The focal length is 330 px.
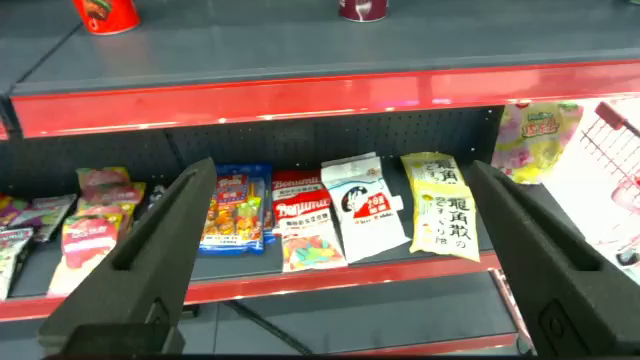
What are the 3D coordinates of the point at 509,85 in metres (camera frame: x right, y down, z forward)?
(0.203, -0.109, 0.348)

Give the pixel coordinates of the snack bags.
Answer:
(299, 216)

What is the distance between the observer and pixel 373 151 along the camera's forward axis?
81.5cm

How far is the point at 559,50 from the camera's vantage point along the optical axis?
36.0 cm

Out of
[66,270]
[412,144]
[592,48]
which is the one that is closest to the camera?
[592,48]

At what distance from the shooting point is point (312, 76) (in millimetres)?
334

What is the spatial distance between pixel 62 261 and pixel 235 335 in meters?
0.480

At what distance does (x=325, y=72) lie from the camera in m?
0.334

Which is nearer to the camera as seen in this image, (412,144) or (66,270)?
(66,270)

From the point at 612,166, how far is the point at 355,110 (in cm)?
65.2

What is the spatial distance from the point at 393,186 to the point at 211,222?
0.415m

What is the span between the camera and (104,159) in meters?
0.750

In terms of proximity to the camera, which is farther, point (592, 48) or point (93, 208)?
point (93, 208)

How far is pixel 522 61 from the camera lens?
0.345m

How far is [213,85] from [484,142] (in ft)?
2.319

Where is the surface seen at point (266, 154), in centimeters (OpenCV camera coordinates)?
(-12.8, -7.7, 78.6)

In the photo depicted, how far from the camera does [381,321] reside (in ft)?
3.133

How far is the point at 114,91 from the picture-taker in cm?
32.0
